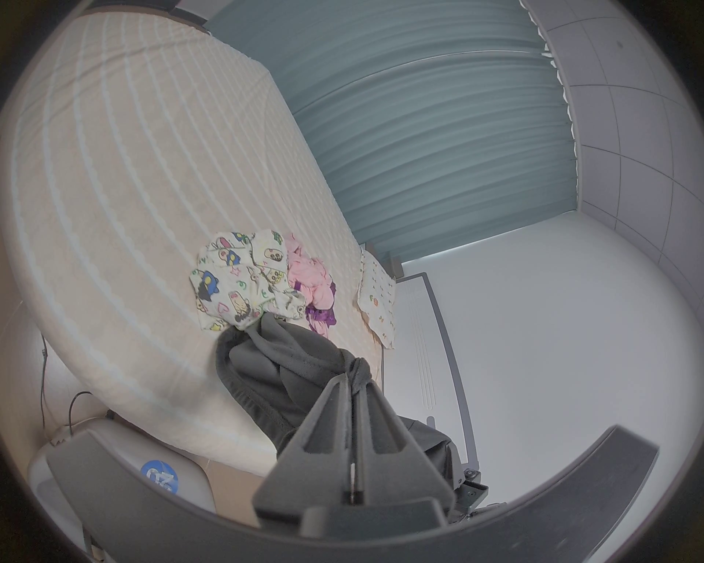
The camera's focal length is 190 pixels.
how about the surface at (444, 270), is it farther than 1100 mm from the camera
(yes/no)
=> Yes
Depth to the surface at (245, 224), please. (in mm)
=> 455 mm
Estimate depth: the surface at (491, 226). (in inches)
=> 63.0 in
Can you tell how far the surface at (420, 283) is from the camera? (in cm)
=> 155.0 cm
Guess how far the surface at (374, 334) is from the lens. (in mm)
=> 1177 mm
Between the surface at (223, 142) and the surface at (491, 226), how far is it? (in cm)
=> 213.9 cm
